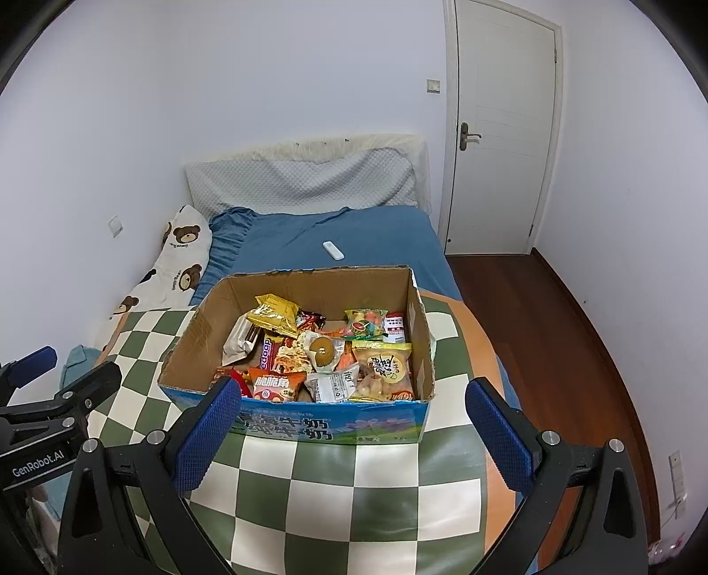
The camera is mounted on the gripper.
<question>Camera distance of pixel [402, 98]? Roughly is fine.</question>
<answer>125 centimeters, roughly.</answer>
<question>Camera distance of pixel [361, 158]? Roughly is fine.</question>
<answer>143 centimeters, roughly.</answer>
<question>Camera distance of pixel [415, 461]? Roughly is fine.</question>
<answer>28 centimeters, roughly.</answer>
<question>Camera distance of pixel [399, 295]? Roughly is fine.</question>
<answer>46 centimeters, roughly.</answer>
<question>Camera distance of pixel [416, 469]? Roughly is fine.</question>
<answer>28 centimeters, roughly.</answer>
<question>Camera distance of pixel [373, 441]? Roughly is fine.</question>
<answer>30 centimeters, roughly.</answer>
